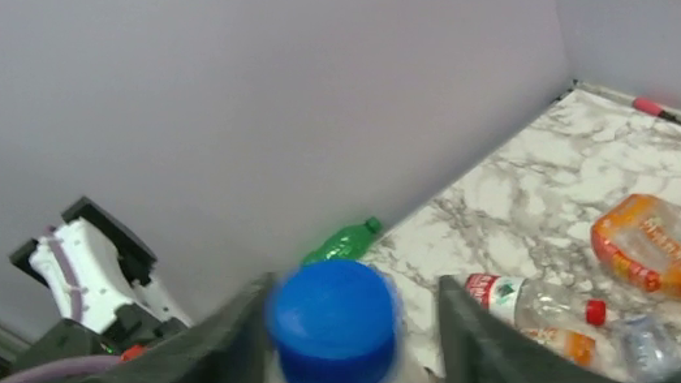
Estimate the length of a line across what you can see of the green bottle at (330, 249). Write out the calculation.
Physical span ≈ 14.1 cm
Edges: (304, 259), (377, 233)
Span in the image = √((377 − 304)² + (259 − 233)²) = 77 px
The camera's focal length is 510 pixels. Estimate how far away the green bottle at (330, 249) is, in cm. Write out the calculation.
Distance = focal length × physical span / span in the image = 510 × 14.1 / 77 = 93.4 cm
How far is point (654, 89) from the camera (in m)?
0.867
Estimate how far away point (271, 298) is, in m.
0.129
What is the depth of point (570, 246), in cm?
75.1
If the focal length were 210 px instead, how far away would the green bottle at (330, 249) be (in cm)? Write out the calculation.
Distance = focal length × physical span / span in the image = 210 × 14.1 / 77 = 38.5 cm
